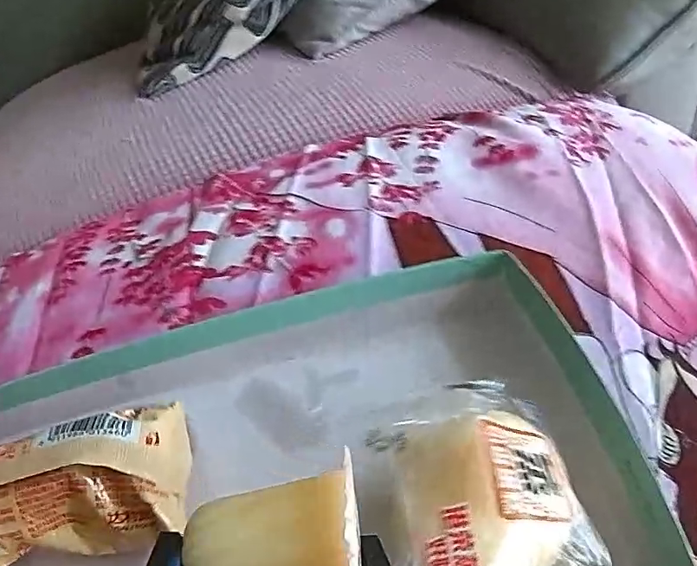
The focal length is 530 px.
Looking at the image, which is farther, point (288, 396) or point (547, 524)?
point (288, 396)

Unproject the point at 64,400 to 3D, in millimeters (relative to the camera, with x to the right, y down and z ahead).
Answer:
(-125, 48, 207)

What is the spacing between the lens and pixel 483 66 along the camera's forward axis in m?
0.47

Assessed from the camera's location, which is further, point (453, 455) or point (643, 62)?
point (643, 62)

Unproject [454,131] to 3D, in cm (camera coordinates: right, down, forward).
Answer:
(7.8, -11.1, 36.8)

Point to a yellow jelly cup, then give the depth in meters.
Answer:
[280,560], 0.092 meters

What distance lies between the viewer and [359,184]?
0.33 m

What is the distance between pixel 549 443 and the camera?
0.14m

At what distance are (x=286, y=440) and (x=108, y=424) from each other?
0.07m

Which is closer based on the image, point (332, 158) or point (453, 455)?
point (453, 455)

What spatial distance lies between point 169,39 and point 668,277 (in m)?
0.47

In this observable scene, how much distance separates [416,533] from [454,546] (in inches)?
0.42

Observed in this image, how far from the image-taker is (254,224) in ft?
1.02

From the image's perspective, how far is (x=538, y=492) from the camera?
0.12 metres

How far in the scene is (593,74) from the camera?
0.45 metres

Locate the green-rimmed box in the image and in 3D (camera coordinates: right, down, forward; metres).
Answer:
(583, 352), at (0.087, 0.021, 0.182)

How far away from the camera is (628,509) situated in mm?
150

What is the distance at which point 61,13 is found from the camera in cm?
72.9

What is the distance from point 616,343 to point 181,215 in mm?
267
